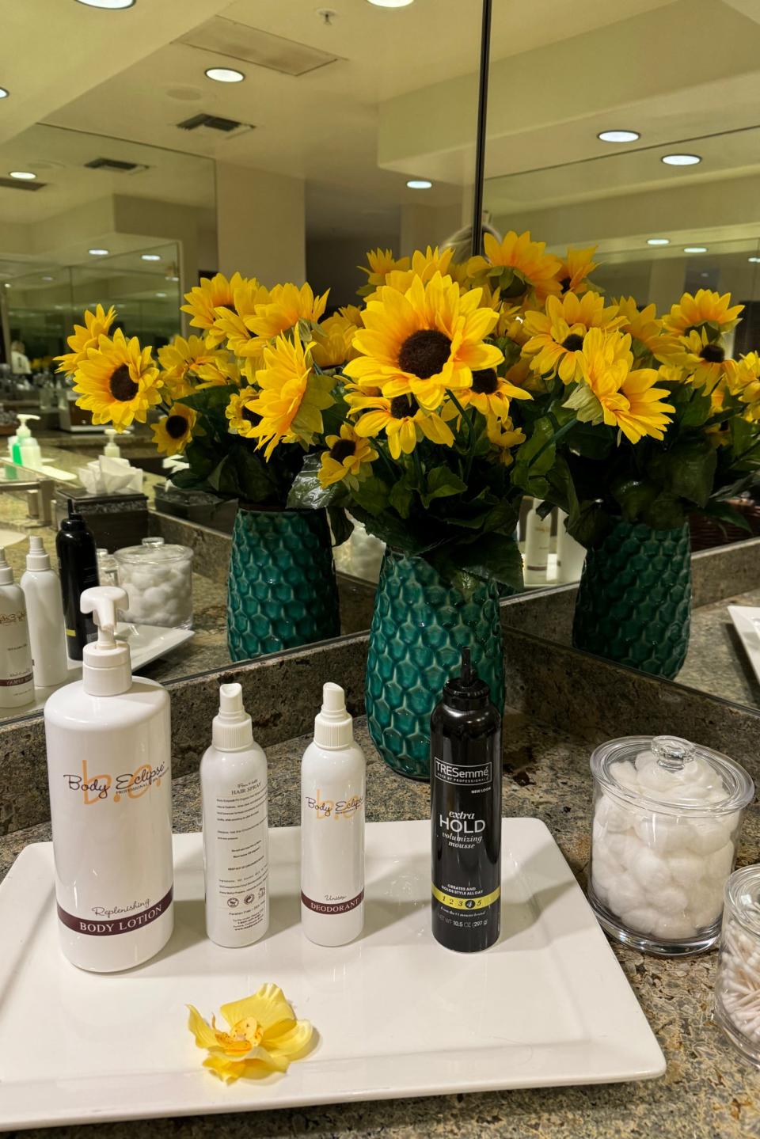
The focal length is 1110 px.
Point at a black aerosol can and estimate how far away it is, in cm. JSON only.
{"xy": [465, 814], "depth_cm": 80.9}
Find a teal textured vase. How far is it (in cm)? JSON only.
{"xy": [423, 655], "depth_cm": 104.4}
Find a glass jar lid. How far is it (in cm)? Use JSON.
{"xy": [671, 776], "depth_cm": 86.9}
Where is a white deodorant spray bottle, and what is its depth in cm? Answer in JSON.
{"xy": [332, 827], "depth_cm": 80.1}
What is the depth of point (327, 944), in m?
0.837
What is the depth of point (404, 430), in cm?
86.1
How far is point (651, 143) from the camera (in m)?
1.192
